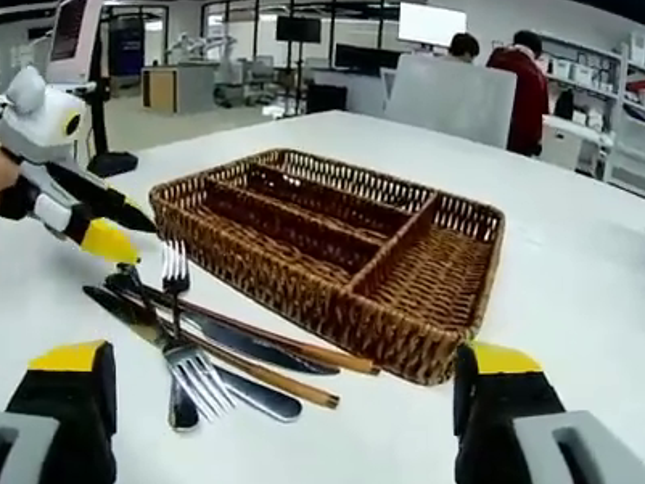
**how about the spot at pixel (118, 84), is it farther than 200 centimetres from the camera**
Yes

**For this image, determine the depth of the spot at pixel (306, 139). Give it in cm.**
79.0 centimetres

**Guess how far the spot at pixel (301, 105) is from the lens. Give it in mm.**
4435 millimetres

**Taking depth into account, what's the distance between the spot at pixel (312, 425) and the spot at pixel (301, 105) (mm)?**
4697 millimetres

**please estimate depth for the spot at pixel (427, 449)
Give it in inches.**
7.0 inches

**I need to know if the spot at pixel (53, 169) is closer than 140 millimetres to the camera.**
No

